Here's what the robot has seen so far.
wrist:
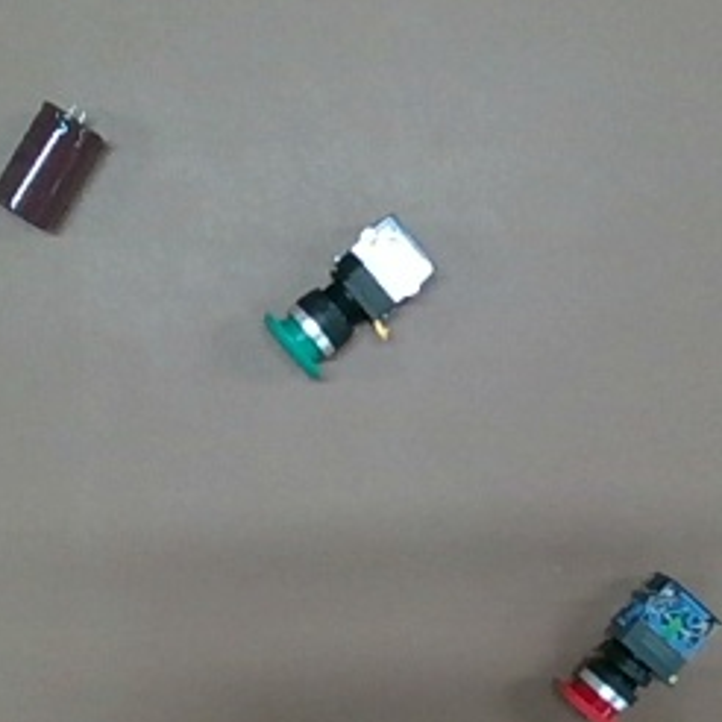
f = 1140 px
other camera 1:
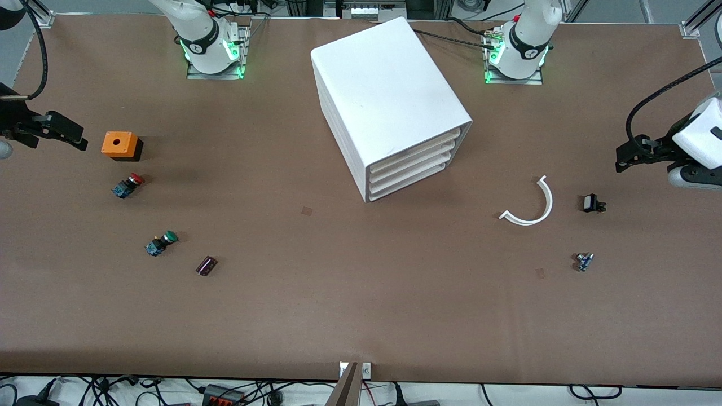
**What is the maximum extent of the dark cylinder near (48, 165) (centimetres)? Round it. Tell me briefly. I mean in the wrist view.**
I make the dark cylinder near (48, 165) about 5 cm.

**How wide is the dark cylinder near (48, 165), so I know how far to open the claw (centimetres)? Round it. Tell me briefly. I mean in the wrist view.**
Looks like 3 cm.

